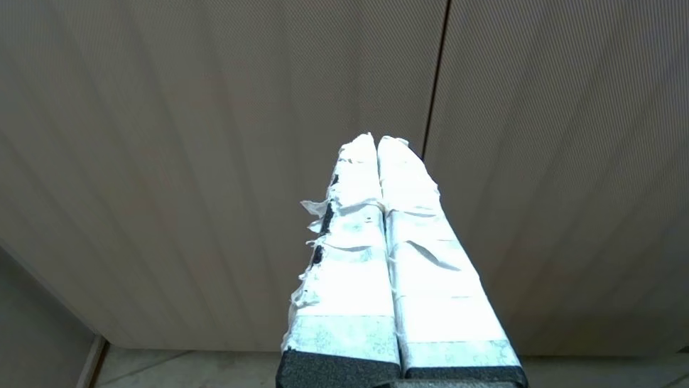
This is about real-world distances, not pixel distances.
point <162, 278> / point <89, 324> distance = 21.0 cm
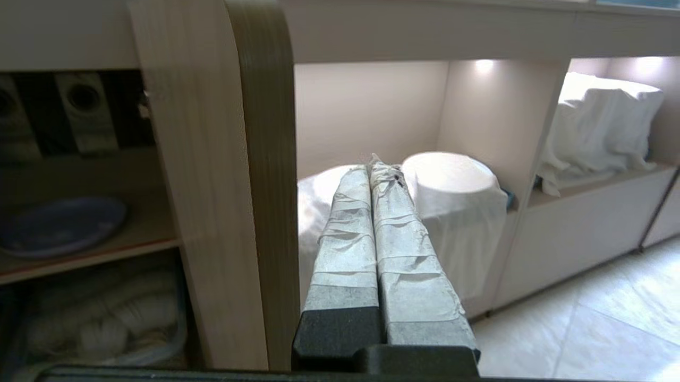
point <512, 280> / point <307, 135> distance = 79.5 cm
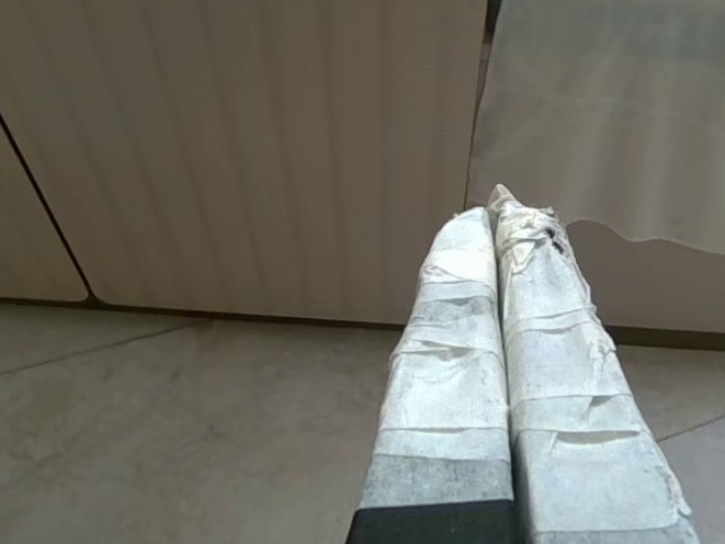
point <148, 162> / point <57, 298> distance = 28.0 cm
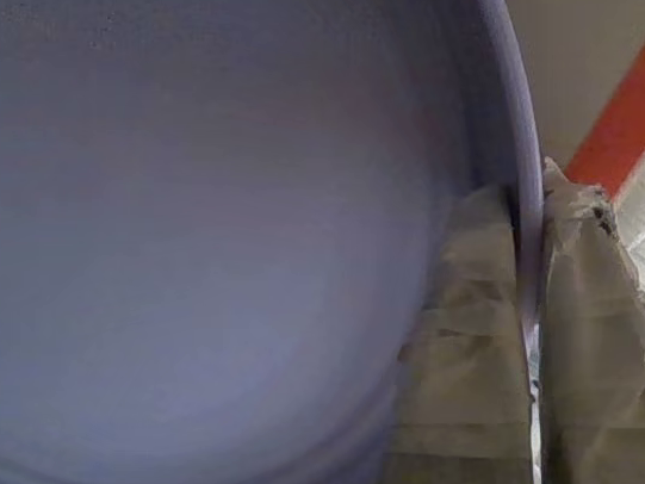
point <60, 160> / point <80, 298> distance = 3.0 cm
